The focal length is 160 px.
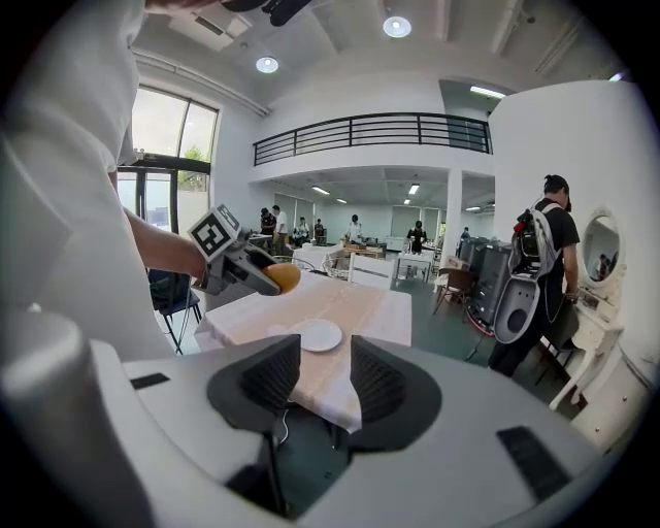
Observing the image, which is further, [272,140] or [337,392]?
[272,140]

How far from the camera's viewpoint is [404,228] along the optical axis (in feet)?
19.236

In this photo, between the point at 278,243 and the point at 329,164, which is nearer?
the point at 329,164

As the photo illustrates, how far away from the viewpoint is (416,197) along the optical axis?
5.192 m

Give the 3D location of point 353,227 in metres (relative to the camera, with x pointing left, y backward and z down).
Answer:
(-0.690, -4.415, -0.980)

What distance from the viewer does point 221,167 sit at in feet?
11.159

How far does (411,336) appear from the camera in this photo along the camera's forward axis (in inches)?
59.93

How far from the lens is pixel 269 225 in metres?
4.538

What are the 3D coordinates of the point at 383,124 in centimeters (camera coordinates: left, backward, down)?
(-120.7, -273.2, -307.7)

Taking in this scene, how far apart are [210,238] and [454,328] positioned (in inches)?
93.17

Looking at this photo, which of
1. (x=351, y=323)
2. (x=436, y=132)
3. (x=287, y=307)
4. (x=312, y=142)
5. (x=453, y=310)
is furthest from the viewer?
(x=312, y=142)

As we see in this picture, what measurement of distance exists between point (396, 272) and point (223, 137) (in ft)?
19.309

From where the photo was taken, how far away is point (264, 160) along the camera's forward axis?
4.133m

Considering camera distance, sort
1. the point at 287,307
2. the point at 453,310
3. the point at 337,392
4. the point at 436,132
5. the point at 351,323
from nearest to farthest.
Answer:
the point at 337,392
the point at 351,323
the point at 287,307
the point at 453,310
the point at 436,132

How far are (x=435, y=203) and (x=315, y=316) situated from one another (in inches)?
261.00

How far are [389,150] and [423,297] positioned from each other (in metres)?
3.001

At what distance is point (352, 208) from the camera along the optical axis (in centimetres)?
565.4

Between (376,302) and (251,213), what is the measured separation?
509.4 cm

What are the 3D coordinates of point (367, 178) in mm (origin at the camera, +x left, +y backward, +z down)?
(-1117, -4174, -2402)

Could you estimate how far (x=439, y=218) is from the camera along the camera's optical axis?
18.266ft

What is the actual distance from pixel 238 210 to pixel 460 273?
17.561ft

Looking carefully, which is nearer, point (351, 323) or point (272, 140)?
point (351, 323)

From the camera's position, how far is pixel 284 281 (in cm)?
28.9
